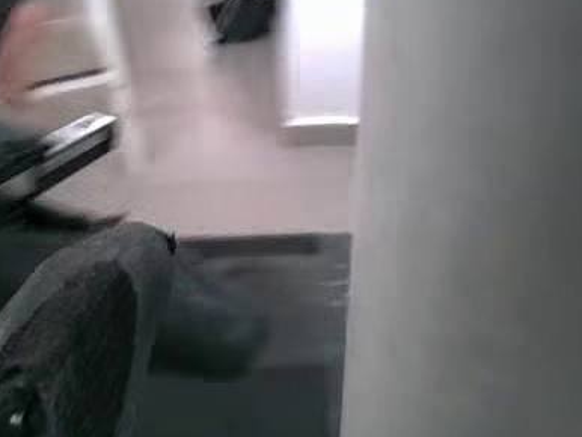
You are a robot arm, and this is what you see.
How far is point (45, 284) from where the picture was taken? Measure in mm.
76 millimeters.
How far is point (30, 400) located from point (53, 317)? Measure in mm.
10 millimeters.
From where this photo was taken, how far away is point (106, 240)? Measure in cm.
8.6 centimeters.
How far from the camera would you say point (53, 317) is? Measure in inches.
2.8 inches.
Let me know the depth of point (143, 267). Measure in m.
0.085 meters.
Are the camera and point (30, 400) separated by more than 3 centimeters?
Yep.
